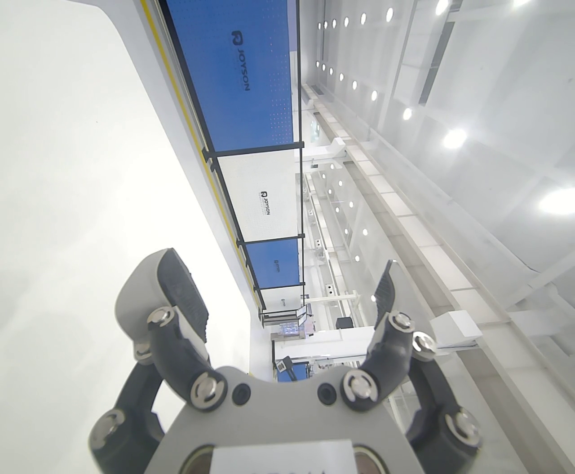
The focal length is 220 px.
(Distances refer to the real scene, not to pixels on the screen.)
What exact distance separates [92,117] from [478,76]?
516.6cm

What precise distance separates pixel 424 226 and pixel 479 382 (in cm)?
285.6

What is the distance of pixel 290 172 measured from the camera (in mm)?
2291

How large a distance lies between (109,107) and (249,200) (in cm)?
234.7

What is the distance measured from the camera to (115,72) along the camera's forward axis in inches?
10.86

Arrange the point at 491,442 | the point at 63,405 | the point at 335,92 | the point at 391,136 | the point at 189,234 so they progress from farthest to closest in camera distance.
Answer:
the point at 335,92, the point at 391,136, the point at 491,442, the point at 189,234, the point at 63,405

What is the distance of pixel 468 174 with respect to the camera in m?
3.449

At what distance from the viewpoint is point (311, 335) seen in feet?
13.421

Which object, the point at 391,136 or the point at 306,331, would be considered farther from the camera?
the point at 391,136

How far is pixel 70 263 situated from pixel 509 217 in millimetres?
4494

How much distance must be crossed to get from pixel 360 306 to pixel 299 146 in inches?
181.62

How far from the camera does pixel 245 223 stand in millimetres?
2795

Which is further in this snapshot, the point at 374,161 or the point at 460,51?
the point at 374,161

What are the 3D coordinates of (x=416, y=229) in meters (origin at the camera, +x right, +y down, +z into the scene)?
(2.822, -0.441, 4.286)

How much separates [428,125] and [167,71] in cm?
484.3

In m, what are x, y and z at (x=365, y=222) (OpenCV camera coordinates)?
(2.353, -0.776, 5.768)

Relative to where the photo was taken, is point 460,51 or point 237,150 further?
point 460,51

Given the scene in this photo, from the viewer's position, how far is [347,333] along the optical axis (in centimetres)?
394.6

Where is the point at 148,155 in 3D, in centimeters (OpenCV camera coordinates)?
(-22.4, -16.0, 34.0)

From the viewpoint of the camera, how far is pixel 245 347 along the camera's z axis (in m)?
0.870

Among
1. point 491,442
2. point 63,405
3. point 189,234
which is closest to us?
point 63,405

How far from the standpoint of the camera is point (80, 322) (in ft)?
0.653

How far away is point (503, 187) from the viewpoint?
2942mm
